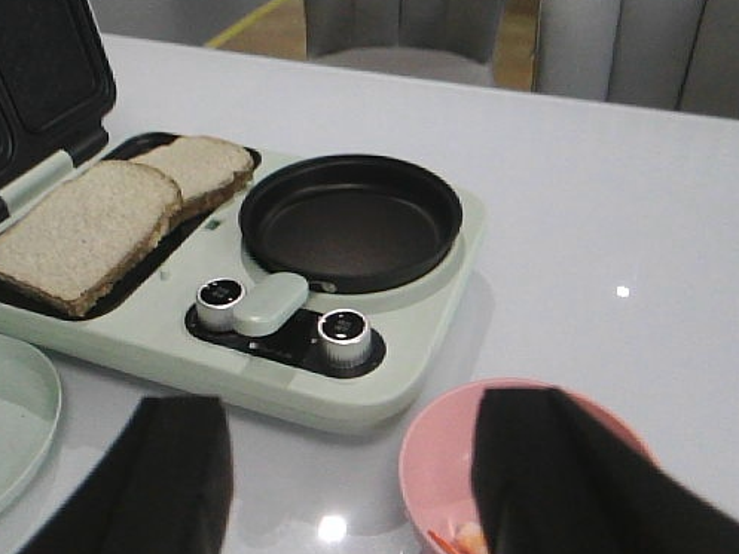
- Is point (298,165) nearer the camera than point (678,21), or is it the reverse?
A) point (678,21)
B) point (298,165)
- B
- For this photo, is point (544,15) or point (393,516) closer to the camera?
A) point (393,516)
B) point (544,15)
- A
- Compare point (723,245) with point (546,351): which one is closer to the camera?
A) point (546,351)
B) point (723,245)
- A
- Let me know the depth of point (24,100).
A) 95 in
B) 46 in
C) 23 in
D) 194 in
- C
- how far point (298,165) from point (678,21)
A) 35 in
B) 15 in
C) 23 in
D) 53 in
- A
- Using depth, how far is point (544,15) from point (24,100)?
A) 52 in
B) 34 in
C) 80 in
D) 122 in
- B
